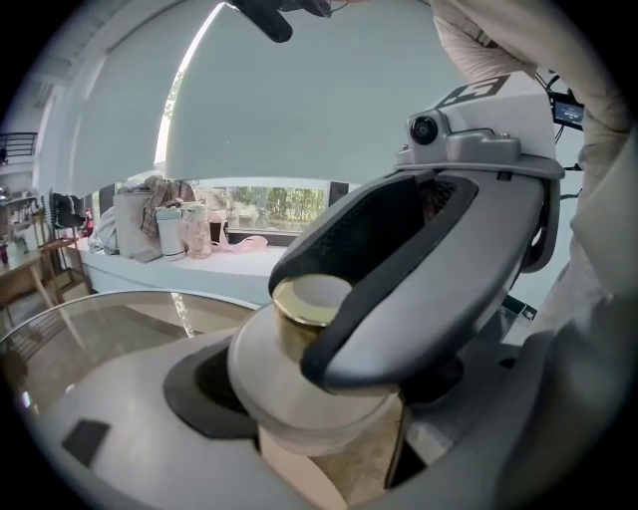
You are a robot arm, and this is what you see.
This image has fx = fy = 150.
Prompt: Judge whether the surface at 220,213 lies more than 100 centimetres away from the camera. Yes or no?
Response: no

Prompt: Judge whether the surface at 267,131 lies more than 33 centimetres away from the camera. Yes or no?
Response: yes

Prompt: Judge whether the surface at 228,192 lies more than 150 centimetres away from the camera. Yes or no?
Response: no

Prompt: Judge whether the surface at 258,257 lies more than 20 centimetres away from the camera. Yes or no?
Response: yes

